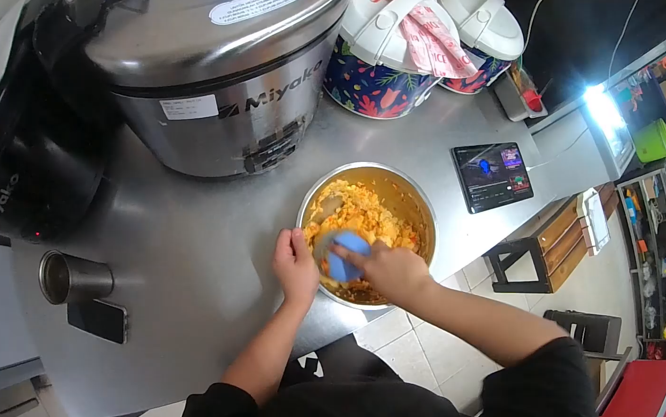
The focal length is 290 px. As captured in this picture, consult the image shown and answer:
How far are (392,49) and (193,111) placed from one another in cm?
32.1

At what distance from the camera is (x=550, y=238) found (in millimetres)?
1075

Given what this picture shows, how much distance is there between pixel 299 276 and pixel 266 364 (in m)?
0.13

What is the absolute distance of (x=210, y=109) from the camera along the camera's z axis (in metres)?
0.28

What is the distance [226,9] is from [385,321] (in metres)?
1.35

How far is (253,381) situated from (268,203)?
0.34 metres

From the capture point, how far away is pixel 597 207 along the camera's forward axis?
1111mm

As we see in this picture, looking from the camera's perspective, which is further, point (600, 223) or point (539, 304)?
point (539, 304)

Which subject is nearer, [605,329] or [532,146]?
[532,146]

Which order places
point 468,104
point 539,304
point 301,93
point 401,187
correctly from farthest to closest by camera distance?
1. point 539,304
2. point 468,104
3. point 401,187
4. point 301,93

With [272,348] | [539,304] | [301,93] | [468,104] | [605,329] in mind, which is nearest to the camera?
[272,348]

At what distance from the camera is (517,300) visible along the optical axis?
59.68 inches

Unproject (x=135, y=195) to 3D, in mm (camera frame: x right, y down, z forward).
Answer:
(-399, -26, 489)

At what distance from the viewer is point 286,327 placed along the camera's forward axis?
367 millimetres

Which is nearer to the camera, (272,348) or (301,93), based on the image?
(272,348)

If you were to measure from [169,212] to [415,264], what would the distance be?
0.45m

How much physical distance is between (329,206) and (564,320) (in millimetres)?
1867

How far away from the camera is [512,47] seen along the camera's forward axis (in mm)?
525

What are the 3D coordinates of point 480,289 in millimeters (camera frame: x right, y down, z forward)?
(826, 459, 1441)

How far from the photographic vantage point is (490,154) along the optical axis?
2.173 ft

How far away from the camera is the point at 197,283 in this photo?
477 mm

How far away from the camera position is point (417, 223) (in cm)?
51.2

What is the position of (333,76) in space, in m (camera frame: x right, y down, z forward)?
(-0.001, -0.259, 0.528)
